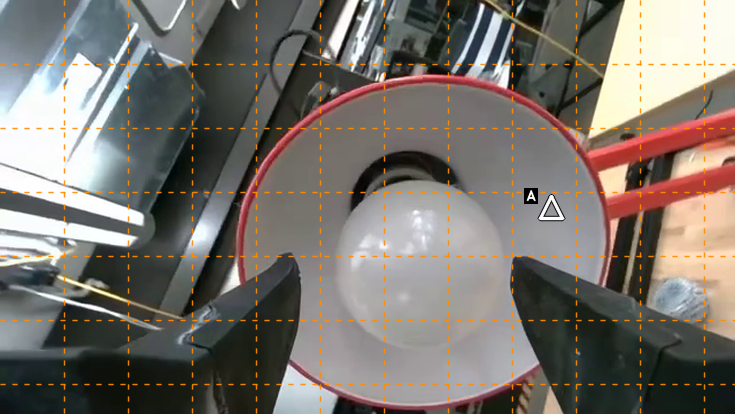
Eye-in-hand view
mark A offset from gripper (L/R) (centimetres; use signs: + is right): 5
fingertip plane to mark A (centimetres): 3
